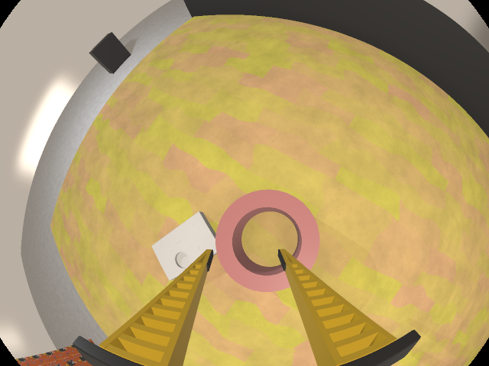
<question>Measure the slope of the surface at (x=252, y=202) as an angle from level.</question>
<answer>0°</answer>
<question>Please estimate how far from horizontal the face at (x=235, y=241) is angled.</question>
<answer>89°</answer>
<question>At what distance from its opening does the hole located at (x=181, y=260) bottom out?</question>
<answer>0.4 cm</answer>
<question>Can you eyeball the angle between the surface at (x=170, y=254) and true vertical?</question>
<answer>90°</answer>
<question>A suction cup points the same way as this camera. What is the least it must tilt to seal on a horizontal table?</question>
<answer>19°</answer>
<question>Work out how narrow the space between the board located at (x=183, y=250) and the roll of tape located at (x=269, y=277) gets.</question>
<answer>0.5 cm</answer>
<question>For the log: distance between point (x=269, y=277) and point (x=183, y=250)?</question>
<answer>12.9 cm</answer>
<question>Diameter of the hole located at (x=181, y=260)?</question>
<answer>2.4 cm</answer>
